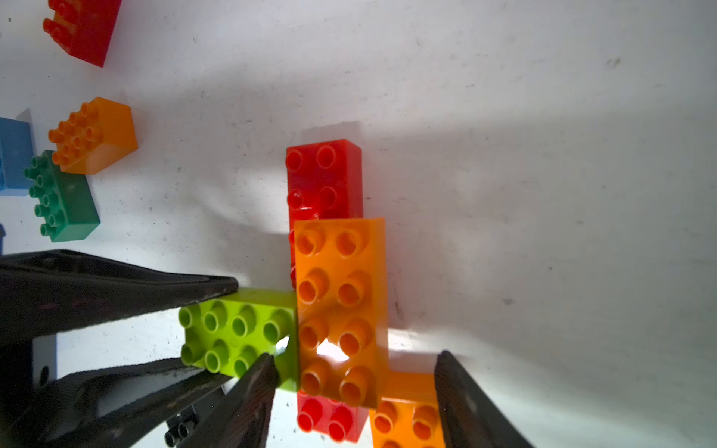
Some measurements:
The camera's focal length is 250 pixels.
In this image, should the gripper shift left or right to widen the gap between itself and the lime brick at x=237, y=330?

right

If the gripper's fingertips can go 4.1 cm, is the orange brick at x=341, y=291 close enough to reach in a straight line?

yes

